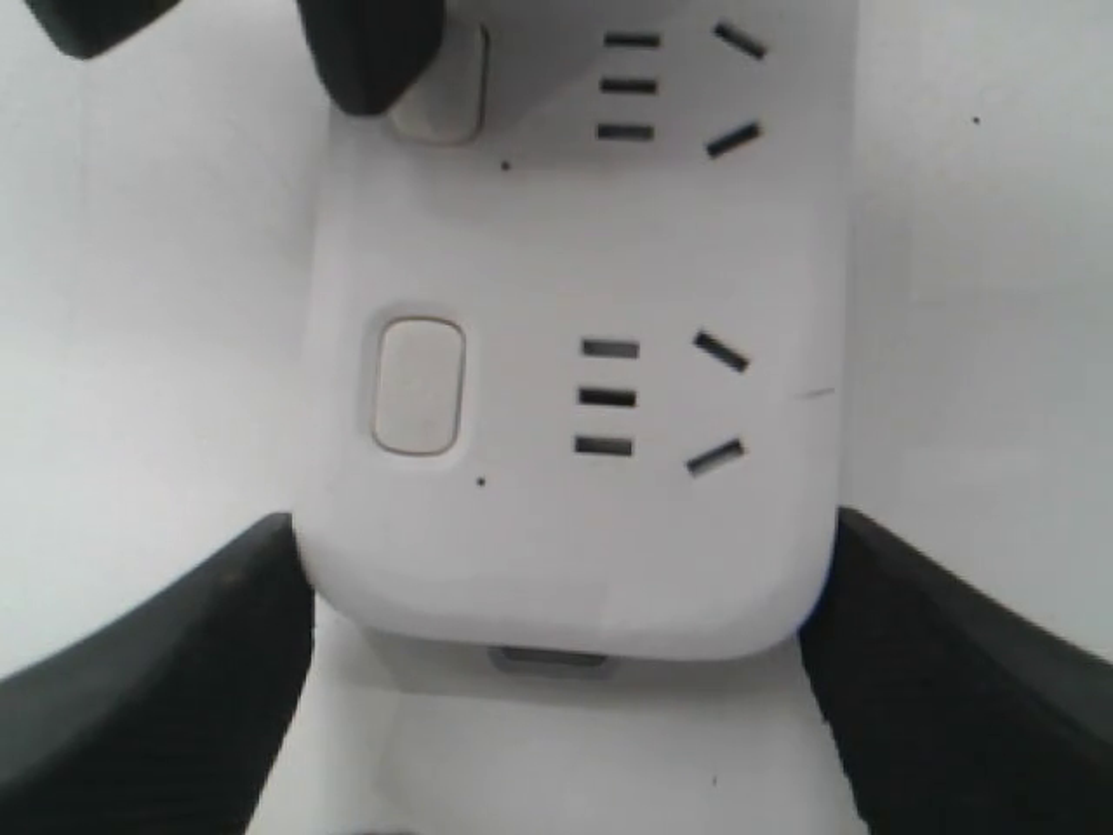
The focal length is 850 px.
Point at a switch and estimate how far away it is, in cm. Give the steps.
Pixel: (423, 348)
Edges: (412, 455), (425, 318)
Size in the image = √((425 − 412)² + (455 − 318)²) = 138 px
Actual size ≈ 1.8 cm
Distance = focal length × actual size / size in the image = 850 × 1.8 / 138 = 11.1 cm
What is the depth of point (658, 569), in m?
0.108
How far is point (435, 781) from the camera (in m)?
0.135
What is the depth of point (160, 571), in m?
0.140
